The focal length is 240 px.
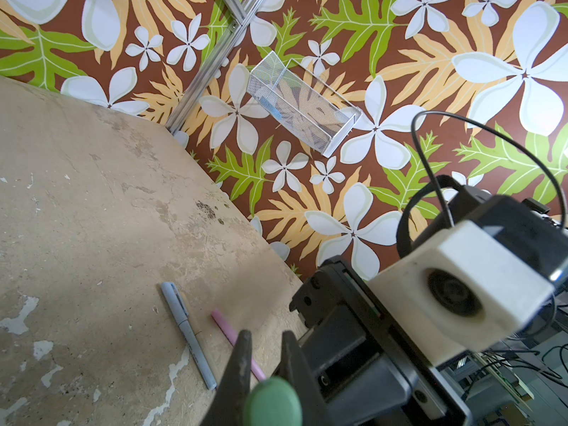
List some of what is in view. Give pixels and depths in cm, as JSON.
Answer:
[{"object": "light blue pen", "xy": [187, 332], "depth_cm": 29.5}, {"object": "pink pen", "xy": [224, 326], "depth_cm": 35.0}]

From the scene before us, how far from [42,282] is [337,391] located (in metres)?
0.282

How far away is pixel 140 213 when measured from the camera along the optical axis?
1.263 ft

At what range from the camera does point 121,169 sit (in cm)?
42.4

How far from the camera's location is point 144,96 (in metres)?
0.640

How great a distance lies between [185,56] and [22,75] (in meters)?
0.372

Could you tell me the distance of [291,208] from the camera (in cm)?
75.0

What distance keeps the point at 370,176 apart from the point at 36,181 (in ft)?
2.253

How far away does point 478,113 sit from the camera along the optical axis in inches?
23.97

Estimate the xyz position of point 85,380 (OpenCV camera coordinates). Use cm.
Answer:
(-17.4, 13.7, 19.6)

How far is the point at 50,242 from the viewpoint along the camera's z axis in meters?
0.246

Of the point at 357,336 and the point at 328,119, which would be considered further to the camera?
the point at 328,119

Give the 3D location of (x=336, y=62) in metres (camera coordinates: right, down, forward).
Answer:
(0.142, -0.387, 0.667)

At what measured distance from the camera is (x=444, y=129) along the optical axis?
0.628 m

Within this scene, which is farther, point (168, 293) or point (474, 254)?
point (168, 293)

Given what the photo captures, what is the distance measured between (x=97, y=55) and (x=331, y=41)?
22.71 inches

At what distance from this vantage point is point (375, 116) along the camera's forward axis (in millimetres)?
659

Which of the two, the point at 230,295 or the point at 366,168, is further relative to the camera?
the point at 366,168
